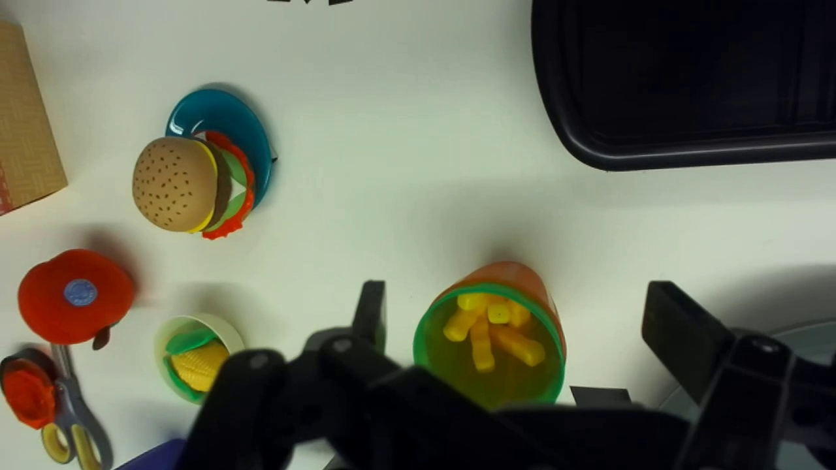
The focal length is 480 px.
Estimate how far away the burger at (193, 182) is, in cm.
32.7
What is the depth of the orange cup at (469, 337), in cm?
24.8
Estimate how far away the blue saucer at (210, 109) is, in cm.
36.8
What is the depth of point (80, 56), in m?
0.395
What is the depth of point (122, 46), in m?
0.380
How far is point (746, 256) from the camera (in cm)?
27.9
